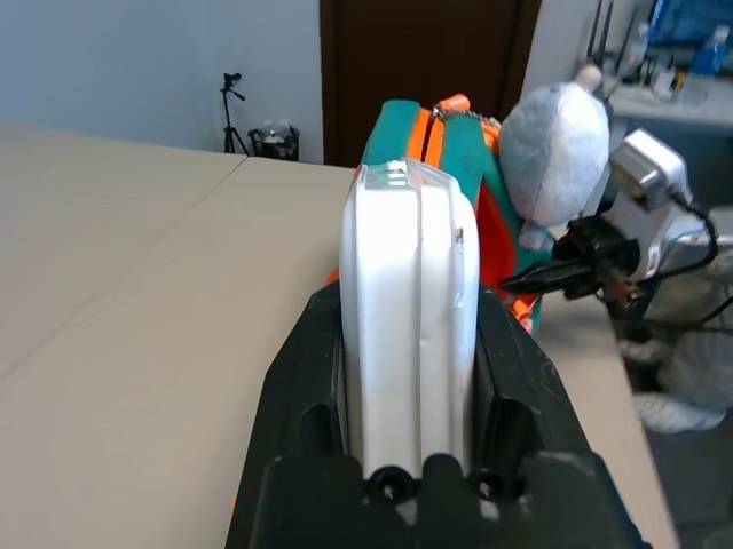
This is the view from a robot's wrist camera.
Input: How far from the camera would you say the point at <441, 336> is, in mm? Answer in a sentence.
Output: Relative to the camera, the point at <441, 336> sits at a depth of 87 millimeters.
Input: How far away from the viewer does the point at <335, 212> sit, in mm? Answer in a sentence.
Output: The point at <335, 212> is at a depth of 694 millimeters.
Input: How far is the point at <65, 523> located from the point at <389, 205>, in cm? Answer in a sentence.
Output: The distance of the point at <65, 523> from the point at <389, 205> is about 36.3 centimeters.
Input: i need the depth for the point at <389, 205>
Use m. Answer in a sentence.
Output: The point at <389, 205> appears at a camera distance of 0.089 meters.
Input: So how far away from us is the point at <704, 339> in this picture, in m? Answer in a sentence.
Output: The range from the camera to the point at <704, 339> is 1.190 meters.
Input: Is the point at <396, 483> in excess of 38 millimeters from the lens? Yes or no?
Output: yes
